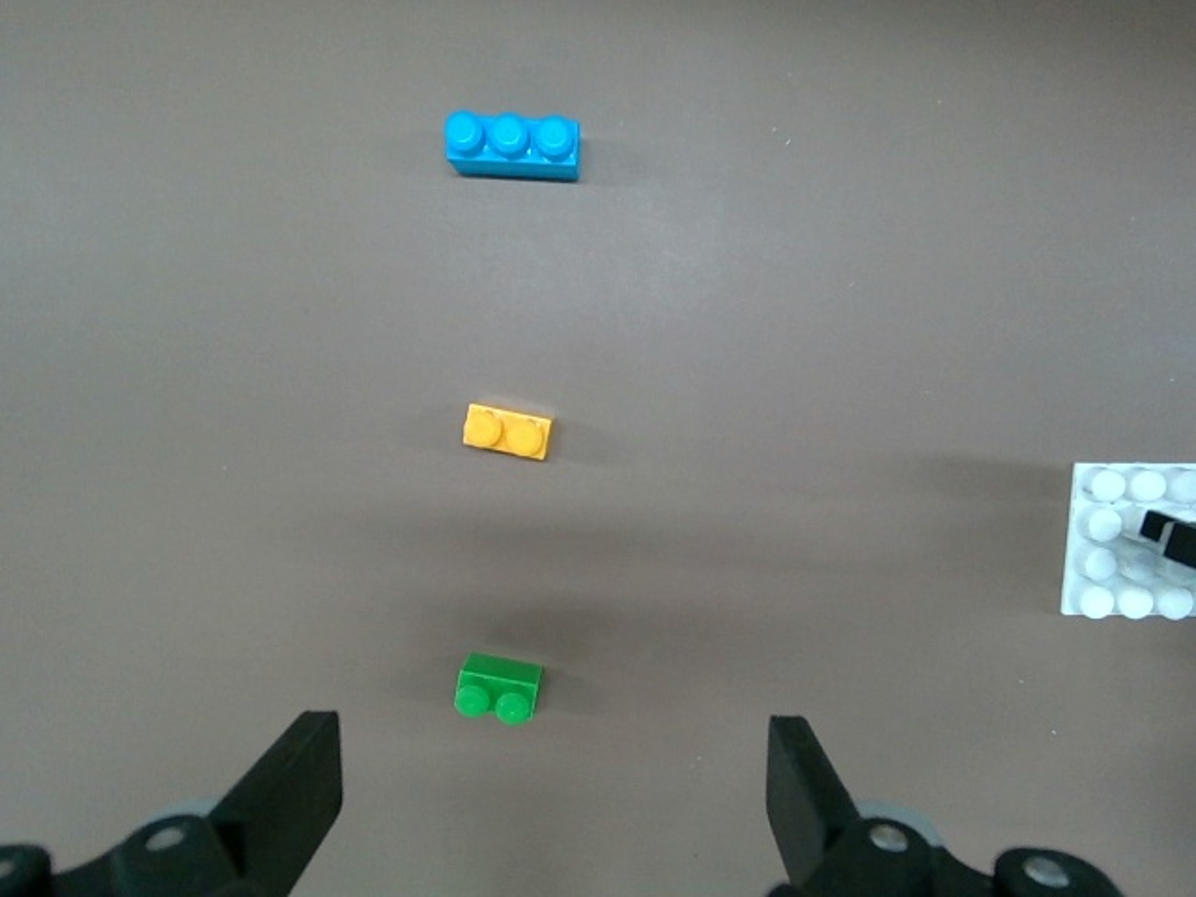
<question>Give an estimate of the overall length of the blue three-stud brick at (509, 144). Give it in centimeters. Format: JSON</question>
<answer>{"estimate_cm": 9.6}</answer>
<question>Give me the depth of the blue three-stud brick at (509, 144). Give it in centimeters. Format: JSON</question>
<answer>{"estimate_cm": 51.1}</answer>
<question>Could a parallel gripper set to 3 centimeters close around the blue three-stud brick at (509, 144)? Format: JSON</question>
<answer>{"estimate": false}</answer>
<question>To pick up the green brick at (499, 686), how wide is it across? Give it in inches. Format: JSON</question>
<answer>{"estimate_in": 2.4}</answer>
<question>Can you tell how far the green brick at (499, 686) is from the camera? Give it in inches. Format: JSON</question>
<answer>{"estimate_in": 22.3}</answer>
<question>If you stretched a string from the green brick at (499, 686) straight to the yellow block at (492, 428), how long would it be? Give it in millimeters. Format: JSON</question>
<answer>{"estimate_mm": 204}</answer>
